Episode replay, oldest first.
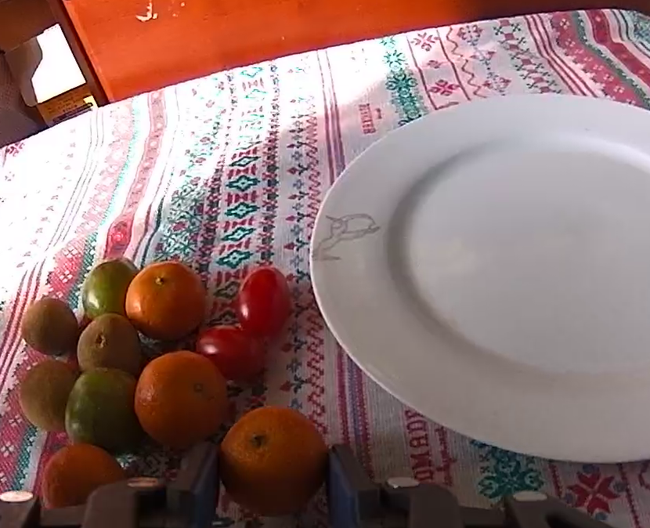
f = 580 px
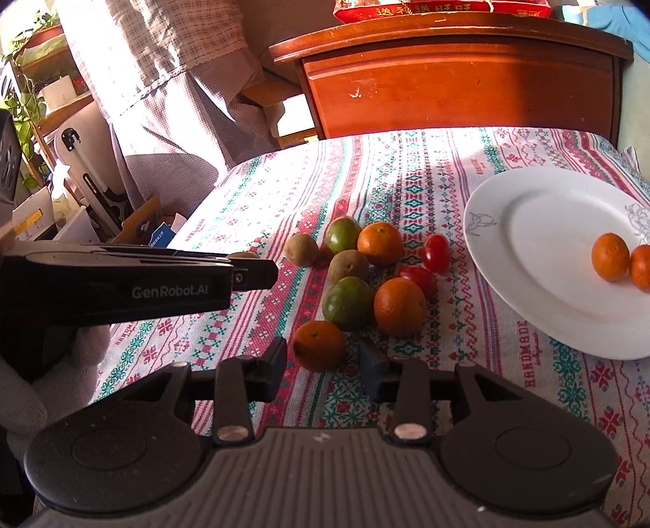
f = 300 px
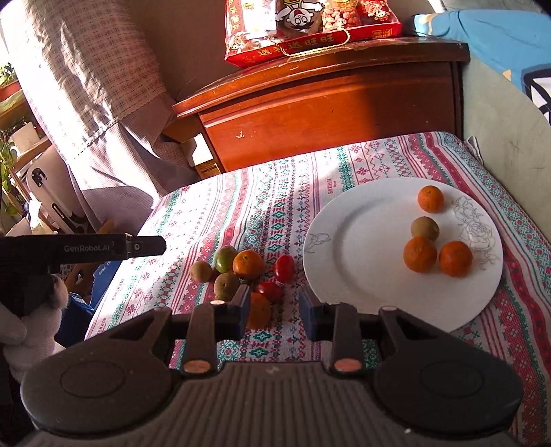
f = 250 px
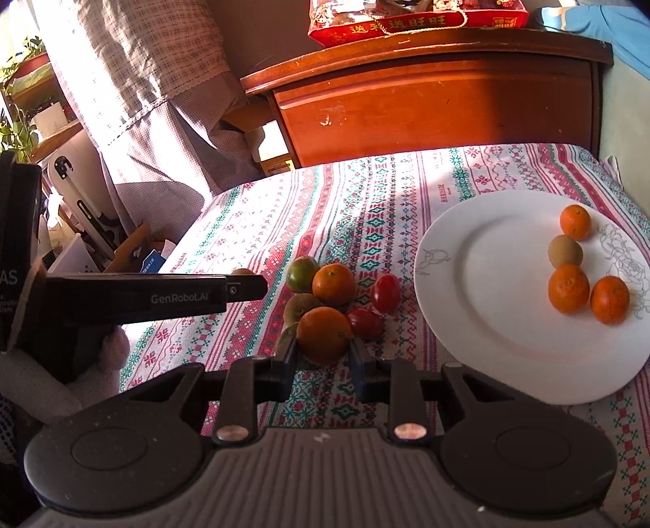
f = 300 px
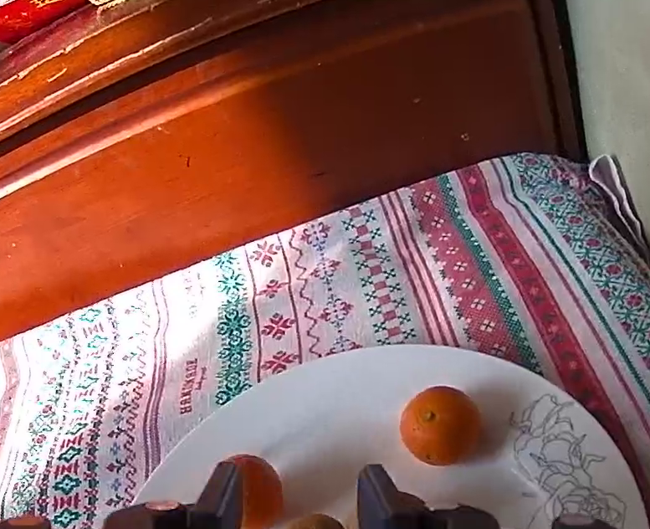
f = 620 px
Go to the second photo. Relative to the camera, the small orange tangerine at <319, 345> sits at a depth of 0.15 meters.
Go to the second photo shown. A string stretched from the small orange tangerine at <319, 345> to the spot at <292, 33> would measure 0.83 meters.
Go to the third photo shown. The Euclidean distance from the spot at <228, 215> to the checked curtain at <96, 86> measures 0.47 meters.
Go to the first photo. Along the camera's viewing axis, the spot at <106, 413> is 0.19 meters out.
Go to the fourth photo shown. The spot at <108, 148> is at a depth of 0.50 meters.
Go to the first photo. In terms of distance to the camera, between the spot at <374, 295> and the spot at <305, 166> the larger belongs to the spot at <305, 166>.
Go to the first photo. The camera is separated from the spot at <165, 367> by 0.19 meters.
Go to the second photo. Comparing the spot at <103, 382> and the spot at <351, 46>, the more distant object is the spot at <351, 46>.
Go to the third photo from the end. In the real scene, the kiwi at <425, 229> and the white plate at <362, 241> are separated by 0.07 meters, point to point.
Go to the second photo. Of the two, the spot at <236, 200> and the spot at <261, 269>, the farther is the spot at <236, 200>.
